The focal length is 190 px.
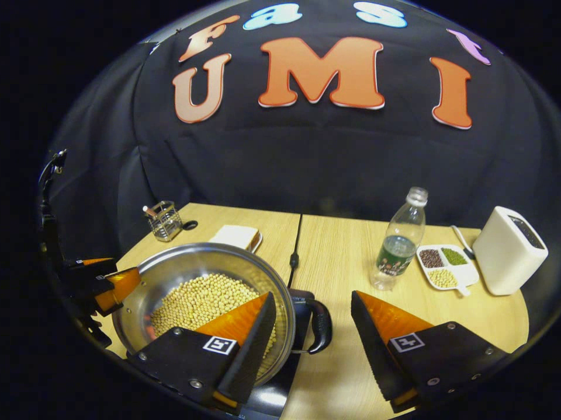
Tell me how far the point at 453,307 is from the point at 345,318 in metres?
0.210

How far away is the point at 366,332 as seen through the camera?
3.34 inches

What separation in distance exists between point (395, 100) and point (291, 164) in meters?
0.323

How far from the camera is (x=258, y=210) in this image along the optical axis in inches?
21.38

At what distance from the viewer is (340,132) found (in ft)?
1.280

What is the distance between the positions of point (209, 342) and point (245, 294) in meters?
0.182

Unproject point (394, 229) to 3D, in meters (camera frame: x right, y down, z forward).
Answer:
(0.145, 0.028, 0.206)

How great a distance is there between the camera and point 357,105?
0.325 meters

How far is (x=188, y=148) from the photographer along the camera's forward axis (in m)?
0.514

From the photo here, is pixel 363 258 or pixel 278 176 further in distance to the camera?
pixel 278 176

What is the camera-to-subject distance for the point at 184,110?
431 mm

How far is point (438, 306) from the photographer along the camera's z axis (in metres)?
0.190

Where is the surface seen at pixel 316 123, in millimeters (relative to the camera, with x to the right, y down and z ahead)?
(78, -236, 394)

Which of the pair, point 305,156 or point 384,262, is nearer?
point 384,262

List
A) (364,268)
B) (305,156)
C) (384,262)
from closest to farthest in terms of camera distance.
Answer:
(384,262)
(364,268)
(305,156)

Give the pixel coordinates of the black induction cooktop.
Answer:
(272, 396)

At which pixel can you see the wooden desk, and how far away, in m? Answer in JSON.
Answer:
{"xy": [345, 256], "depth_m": 0.348}

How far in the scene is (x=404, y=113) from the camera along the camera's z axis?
0.299 metres

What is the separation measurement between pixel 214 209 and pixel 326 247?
0.377 m
